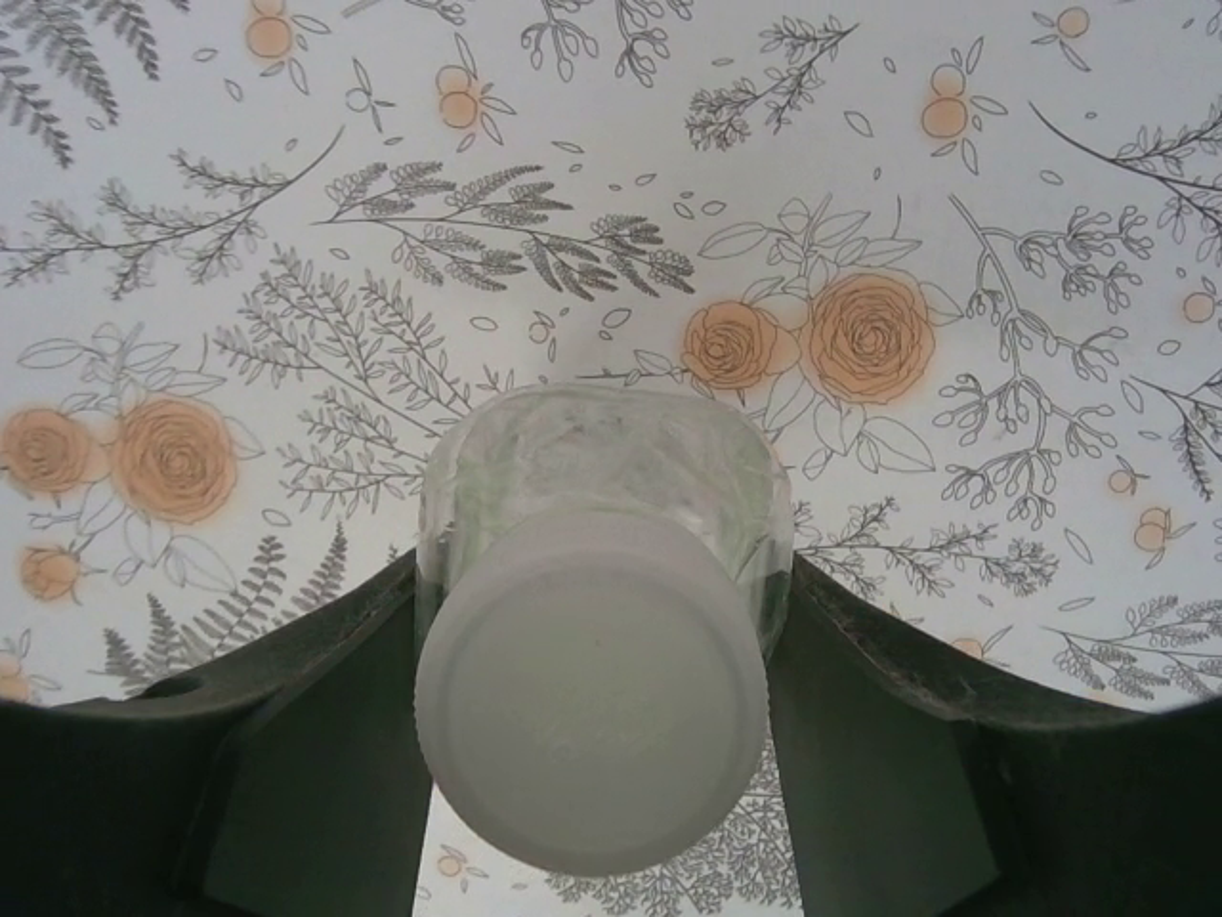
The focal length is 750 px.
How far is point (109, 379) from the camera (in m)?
0.230
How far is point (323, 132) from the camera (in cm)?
21.8
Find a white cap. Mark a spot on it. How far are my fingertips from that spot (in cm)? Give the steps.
Where the fingertips would meet: at (605, 552), depth: about 14.9 cm
White cap: at (592, 686), depth: about 9.4 cm
Ahead = object depth - fingertip depth = 9.4 - 14.9 = -5.5 cm
Right of the fingertips: about -0.1 cm
Down from the fingertips: about 1.0 cm
Straight-line distance = sqrt(ahead^2 + right^2 + down^2) = sqrt((-5.5)^2 + (-0.1)^2 + 1.0^2) = 5.6 cm
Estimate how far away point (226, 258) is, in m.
0.223
